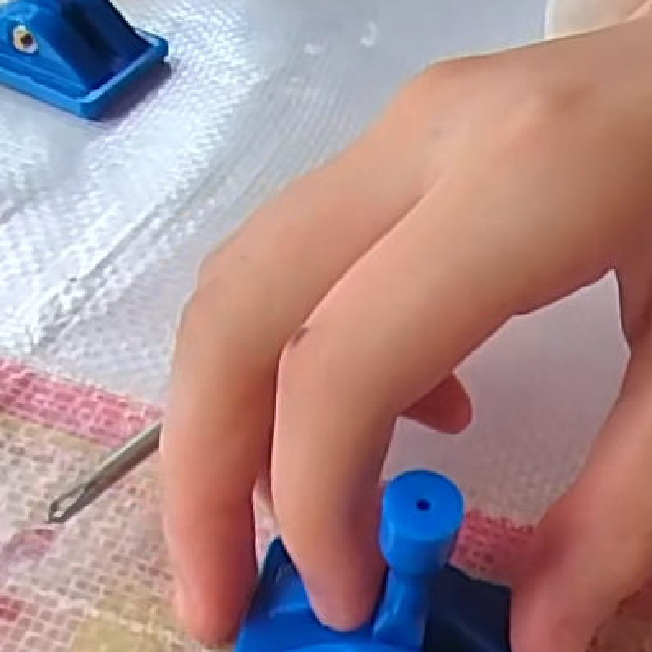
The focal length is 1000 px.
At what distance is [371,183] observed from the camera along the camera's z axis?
13.0 centimetres

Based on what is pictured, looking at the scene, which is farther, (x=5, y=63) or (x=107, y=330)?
(x=5, y=63)

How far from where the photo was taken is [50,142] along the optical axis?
0.757ft

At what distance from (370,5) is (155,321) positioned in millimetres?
129

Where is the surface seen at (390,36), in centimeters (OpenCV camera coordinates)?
(1.8, -8.0, 26.9)

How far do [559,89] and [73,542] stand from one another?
0.103 metres

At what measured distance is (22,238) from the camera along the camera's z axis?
0.208m

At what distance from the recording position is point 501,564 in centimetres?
16.4

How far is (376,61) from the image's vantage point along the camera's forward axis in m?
0.262

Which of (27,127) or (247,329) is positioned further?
(27,127)

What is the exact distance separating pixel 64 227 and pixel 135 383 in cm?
4.6

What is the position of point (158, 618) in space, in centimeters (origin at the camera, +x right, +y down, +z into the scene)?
(-2.5, 4.4, 15.5)

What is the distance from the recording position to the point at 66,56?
0.238 meters

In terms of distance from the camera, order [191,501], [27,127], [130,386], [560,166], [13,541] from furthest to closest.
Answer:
[27,127], [130,386], [13,541], [191,501], [560,166]

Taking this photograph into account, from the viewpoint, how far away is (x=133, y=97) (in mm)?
242

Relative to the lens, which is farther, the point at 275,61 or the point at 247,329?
the point at 275,61

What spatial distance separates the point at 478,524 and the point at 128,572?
0.186 ft

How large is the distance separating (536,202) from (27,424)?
104 millimetres

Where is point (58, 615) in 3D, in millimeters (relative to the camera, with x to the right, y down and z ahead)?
(-40, 43, 155)

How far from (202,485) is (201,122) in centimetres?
12.1

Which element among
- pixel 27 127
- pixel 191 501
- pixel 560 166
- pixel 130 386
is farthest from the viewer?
pixel 27 127

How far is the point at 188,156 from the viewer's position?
0.229 m

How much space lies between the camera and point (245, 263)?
134 mm
